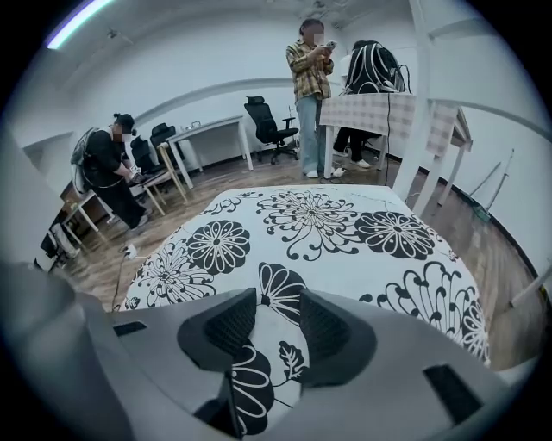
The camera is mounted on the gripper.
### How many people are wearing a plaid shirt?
One person is wearing a plaid shirt.

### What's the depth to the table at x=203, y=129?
1.21 metres

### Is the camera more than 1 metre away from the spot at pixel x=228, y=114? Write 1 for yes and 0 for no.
1

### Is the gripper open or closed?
The gripper is open, with a gap between its two dark fingers.

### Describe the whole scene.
A gripper faces a surface covered in white fabric with a black floral pattern, in a white-walled room with a wooden floor. Several people are around the room, along with desks, office chairs and a table with a checked cover. A bright strip light runs along the ceiling.

